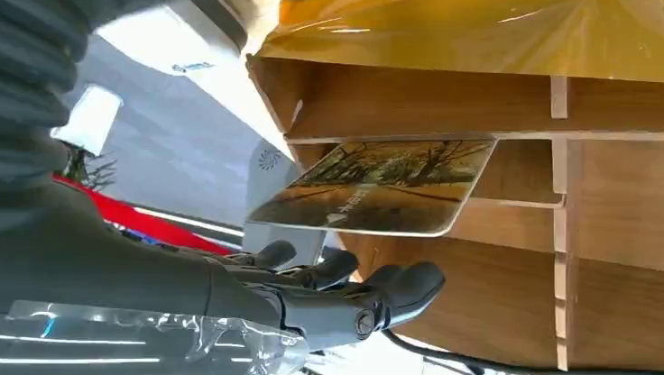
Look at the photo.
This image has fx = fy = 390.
Query: From where this photo was taken, how far away is the printed landscape card seen at (377, 188), in millimeters?
Result: 100 mm
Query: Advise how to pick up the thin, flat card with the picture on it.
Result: Grip it gently by its edges.
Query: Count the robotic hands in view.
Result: There is one robotic hand.
Query: How far is the printed landscape card seen at (377, 188) located from point (515, 51), in millimeters?
Result: 46 mm
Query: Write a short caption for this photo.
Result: A dark robotic hand reaches out beside a glossy card printed with a tree scene, in front of wooden shelving.
